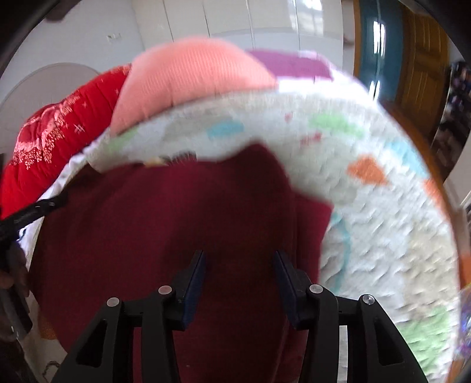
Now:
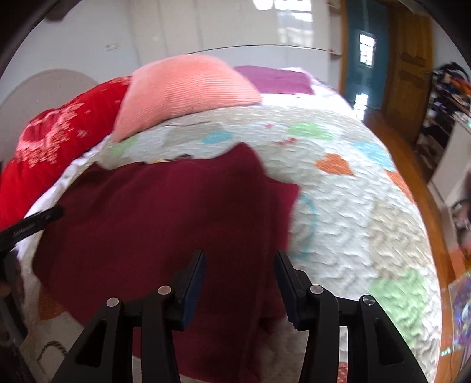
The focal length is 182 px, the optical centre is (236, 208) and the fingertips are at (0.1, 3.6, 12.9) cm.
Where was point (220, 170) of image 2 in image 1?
[230, 175]
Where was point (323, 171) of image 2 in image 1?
[356, 181]
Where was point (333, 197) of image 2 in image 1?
[368, 217]
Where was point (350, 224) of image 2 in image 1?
[386, 255]
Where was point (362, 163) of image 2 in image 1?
[396, 169]
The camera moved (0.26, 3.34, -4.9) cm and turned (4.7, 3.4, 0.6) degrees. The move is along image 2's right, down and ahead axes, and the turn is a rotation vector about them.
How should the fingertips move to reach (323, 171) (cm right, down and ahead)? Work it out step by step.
In image 1: (356, 181)
Lens distortion: large, but it has little effect on this depth
Without the rotation = (356, 181) rotated by (-4.7, -3.4, -0.6) degrees = (340, 196)
Shift in y = 196 - 171 = 25 px
Pixels from centre = 196 - 208 = -12 px
Depth = (focal length * move down - pixels from centre * move ahead) / shift = (182 * 3.34 - (-12) * (-4.9)) / 25 = (607.88 - 58.8) / 25 = 549.08 / 25 = 22.0 cm
Right of the camera ≈ 11.7 cm
Down from the camera ≈ -4.9 cm
From the fingertips = (right, down, depth) - fingertips = (11.7, -4.9, 22.0) - (0.1, 3.6, 12.9) = (11.6, -8.5, 9.1) cm
Between the fingers? no
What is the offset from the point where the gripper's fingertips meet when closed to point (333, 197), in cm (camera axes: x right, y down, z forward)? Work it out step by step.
In image 1: (368, 217)
Lens distortion: too large to triangulate
Depth ≈ 19.7 cm
Right of the camera ≈ 11.7 cm
Down from the camera ≈ -1.4 cm
From the fingertips = (right, down, depth) - fingertips = (11.7, -1.4, 19.7) - (0.1, 3.6, 12.9) = (11.6, -5.0, 6.8) cm
Between the fingers? no
